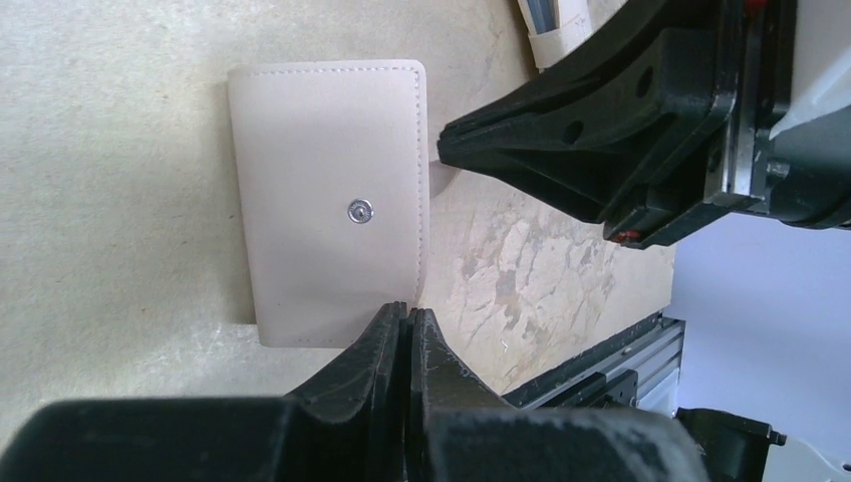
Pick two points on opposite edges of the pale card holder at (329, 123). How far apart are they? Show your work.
Actual size ≈ 6.9 cm
Edge pixels: (242, 208), (427, 200)
Size in the image = √((427 − 242)² + (208 − 200)²) = 185 px
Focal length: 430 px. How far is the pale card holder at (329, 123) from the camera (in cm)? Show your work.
Distance from the camera = focal length × actual size / size in the image = 430 × 6.9 / 185 = 16.0 cm
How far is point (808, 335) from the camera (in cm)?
54.6
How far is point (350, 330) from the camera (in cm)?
16.4
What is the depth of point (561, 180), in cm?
18.0
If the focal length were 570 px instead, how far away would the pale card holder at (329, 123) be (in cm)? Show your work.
Distance from the camera = focal length × actual size / size in the image = 570 × 6.9 / 185 = 21.3 cm
